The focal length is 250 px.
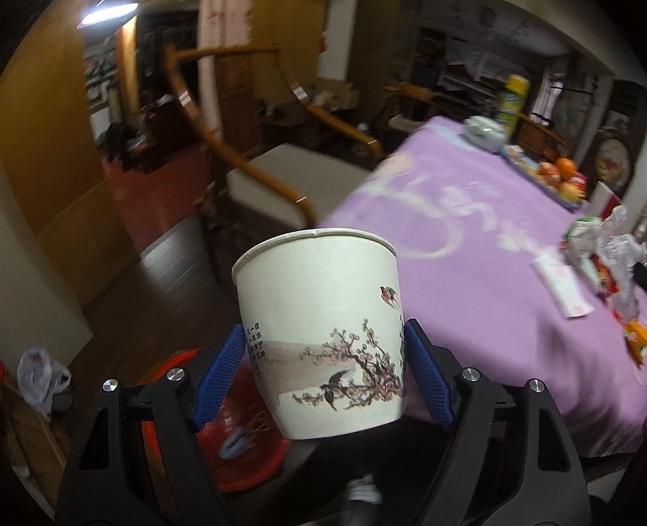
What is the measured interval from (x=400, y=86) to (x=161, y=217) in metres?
2.330

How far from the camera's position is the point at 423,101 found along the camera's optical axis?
5.948 ft

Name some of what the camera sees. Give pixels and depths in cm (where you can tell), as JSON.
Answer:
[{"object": "red bin", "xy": [238, 441]}, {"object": "white paper cup", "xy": [320, 324], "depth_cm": 9.3}, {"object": "plastic bag", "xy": [40, 376]}, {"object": "wooden armchair", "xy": [279, 177]}]

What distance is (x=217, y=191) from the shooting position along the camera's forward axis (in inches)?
26.55

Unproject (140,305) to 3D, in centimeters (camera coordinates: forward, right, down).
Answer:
(95.6, -89.1, 22.5)

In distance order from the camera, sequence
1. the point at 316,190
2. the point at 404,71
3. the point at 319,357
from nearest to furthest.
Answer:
1. the point at 319,357
2. the point at 316,190
3. the point at 404,71

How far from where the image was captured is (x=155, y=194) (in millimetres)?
1804

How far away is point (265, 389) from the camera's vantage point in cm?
9.6

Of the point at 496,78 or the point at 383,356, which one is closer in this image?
the point at 383,356

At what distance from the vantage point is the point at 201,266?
46.53 inches

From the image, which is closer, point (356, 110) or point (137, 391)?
point (137, 391)

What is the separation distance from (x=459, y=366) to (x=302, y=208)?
19.84 inches

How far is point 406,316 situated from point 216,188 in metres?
0.678

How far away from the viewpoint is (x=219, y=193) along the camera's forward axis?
67.5 centimetres

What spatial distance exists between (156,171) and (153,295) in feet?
6.135

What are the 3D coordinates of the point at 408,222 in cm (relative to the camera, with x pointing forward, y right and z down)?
(24.7, 8.8, -3.8)

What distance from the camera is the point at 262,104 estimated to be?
154.1 cm

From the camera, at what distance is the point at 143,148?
2.122m
